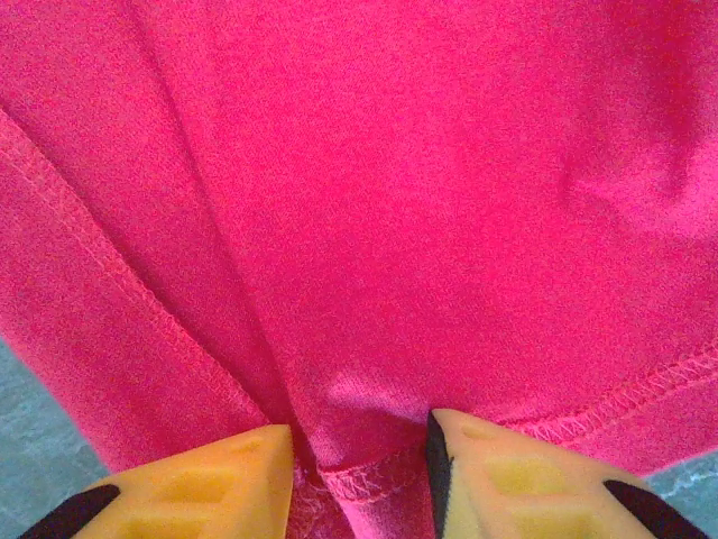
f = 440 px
How far from the camera would you say the spot at x=475, y=392 is (cm)?
10.0
How far away does the spot at x=116, y=227 sit from the point where this was shot (cm)?
9.1
Looking at this photo, what's the depth of the spot at x=58, y=409 (cm)?
9.4
need distance the spot at x=195, y=249 to the spot at x=116, y=227
Use cm.
1.6
Measure how far the spot at x=43, y=465 and the spot at x=58, y=409 are from each other. Use cm.
1.3
Estimate the camera's range to the spot at x=673, y=334. Use cm.
10.8
Let me know whether the spot at x=103, y=303 is farther from the camera than 6 centimeters. Yes or no?
yes
